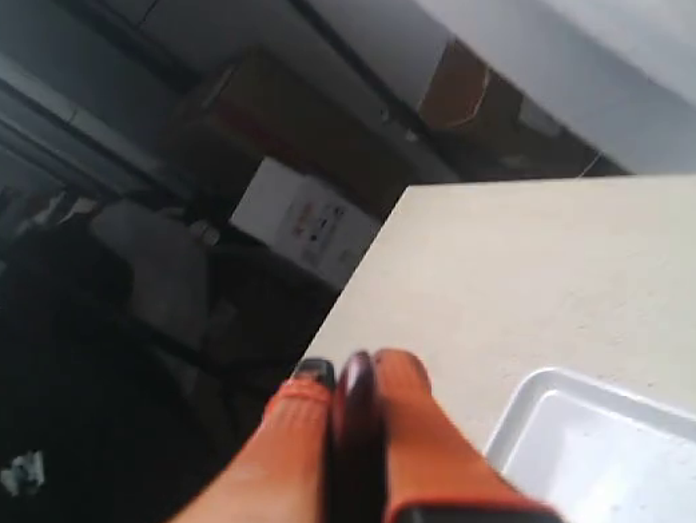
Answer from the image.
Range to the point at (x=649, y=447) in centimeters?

41.8 centimetres

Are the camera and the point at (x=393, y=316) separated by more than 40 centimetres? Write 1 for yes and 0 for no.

1

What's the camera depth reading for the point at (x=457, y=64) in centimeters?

100.2 centimetres

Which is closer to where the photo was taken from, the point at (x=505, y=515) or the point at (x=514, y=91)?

the point at (x=505, y=515)

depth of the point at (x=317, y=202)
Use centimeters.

160.9 centimetres

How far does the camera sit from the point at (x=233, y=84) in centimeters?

165.0 centimetres

